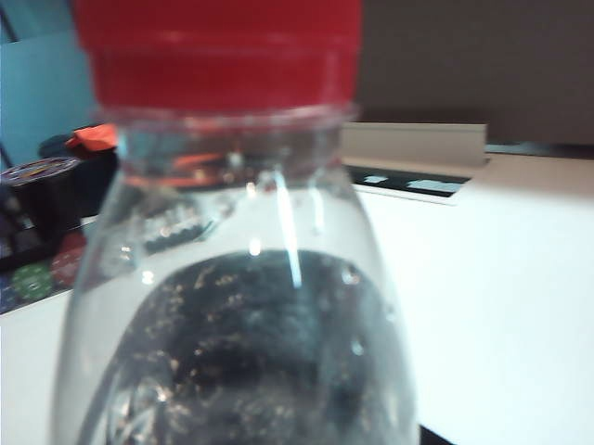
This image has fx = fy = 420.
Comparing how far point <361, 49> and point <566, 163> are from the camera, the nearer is point <566, 163>.
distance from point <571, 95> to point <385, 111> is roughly 9.3 inches
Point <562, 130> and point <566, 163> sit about 1.9 inches from each other.
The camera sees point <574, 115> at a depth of 18.3 inches.
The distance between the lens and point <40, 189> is 18.9 inches.
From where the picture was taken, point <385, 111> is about 24.4 inches away.
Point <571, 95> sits 17.9 inches from the camera.
